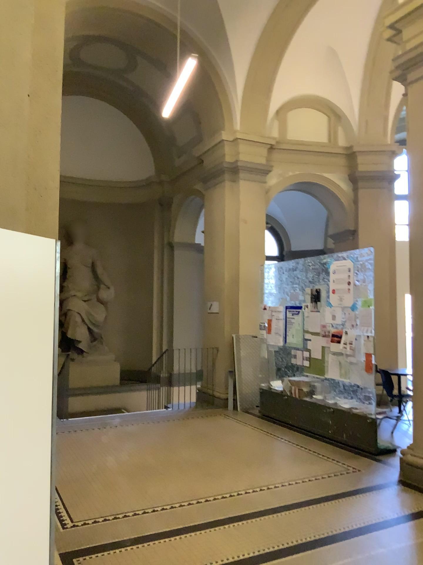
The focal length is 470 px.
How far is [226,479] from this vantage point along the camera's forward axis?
15.0 feet

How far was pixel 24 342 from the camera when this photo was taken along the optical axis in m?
1.90

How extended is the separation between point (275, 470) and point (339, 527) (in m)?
1.36

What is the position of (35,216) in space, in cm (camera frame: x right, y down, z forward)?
(-92, -32, 247)

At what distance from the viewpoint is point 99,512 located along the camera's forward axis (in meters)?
3.73

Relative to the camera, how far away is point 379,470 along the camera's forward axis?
483cm

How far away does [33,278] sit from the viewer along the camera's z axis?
196 centimetres

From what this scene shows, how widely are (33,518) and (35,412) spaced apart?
43cm

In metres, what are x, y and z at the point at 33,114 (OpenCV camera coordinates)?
(-0.97, -0.88, 2.56)

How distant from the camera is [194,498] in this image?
407cm

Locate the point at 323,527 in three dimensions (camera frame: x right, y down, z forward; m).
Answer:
(0.86, 1.91, 3.57)

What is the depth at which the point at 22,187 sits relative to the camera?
243 centimetres

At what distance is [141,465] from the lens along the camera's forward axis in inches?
193

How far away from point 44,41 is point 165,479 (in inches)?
150

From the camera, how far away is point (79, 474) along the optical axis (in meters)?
4.55
